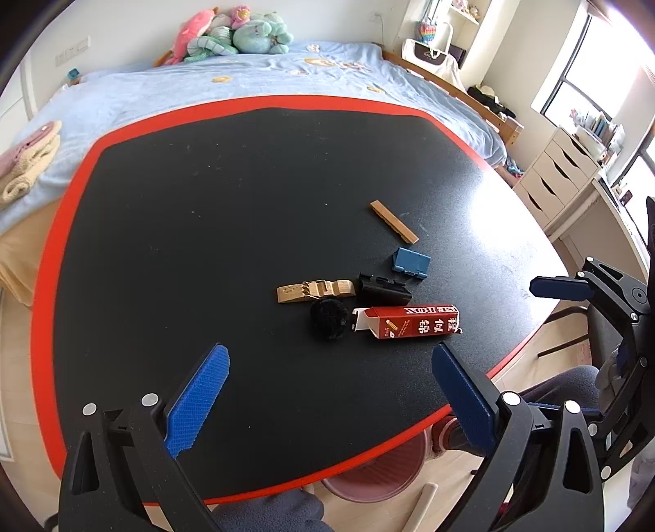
Check whether the point at pixel (394,221) lies at a greater depth than the black fuzzy ball at pixel (328,318). Format: JSON
Answer: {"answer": true}
Measure the point at pixel (384,288) to the point at pixel (394,221), straight line. (in centimetres) Roughly is fine. Format: JSON
Answer: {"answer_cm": 9}
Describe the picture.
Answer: Black gripper parts reach over a black, red-edged table holding a red box and a few small items, with a bed, soft toys and white drawers behind.
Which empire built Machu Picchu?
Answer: The Inca Empire built Machu Picchu.
In this picture, how far from the camera is the spot at pixel (299,160) in centimetres? Roughly is fine. Format: JSON
Answer: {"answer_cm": 27}
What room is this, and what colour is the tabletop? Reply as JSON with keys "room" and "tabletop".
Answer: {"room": "bedroom", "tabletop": "black with a red edge"}
I need the actual distance from the red carton at pixel (409,323) to the pink bin at pixel (368,479), not the on-screen one. (in centimetres) Roughly is fine. Format: JSON
Answer: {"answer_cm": 45}
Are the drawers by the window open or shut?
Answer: Shut
